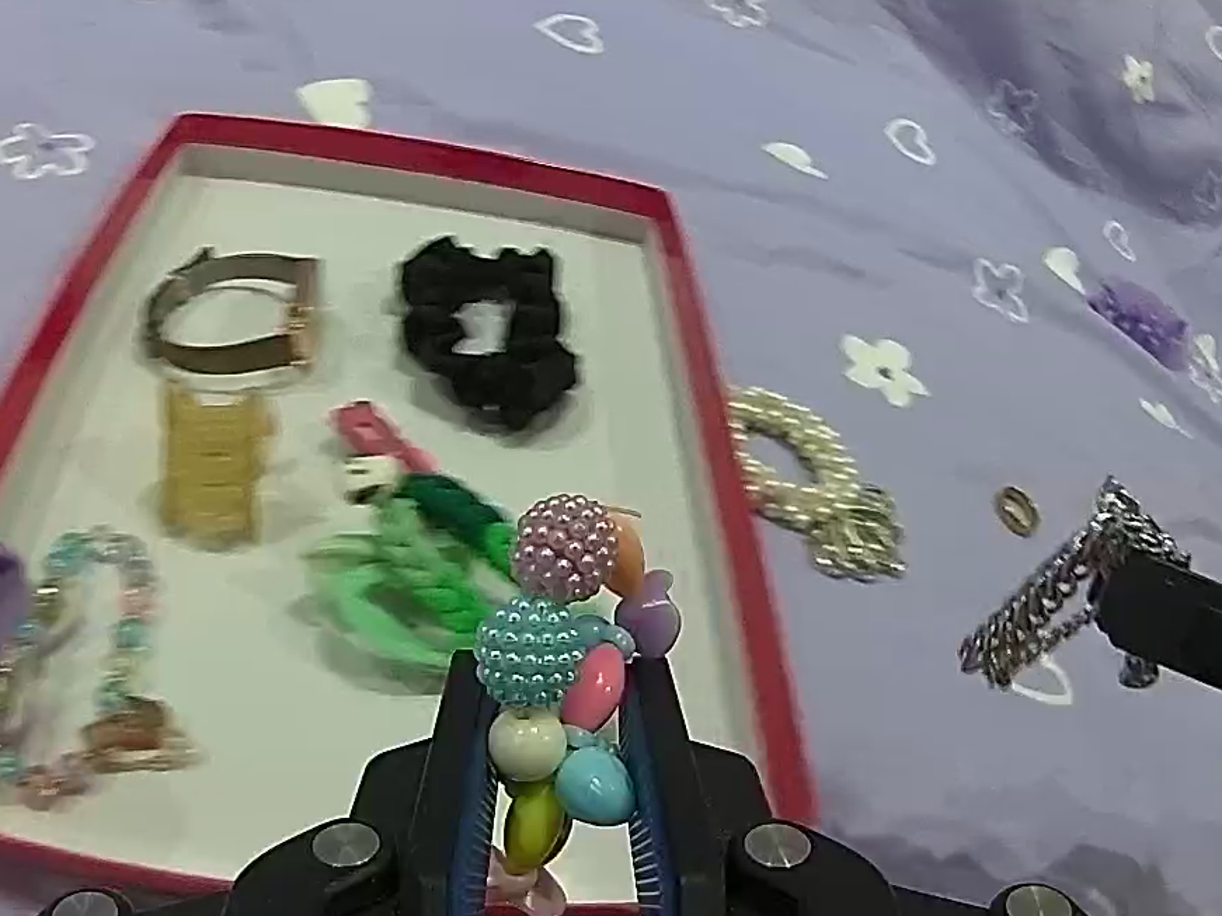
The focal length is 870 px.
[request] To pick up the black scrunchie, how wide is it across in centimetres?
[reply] Approx. 5.3cm.
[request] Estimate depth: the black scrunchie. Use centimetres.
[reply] Approx. 26.9cm.
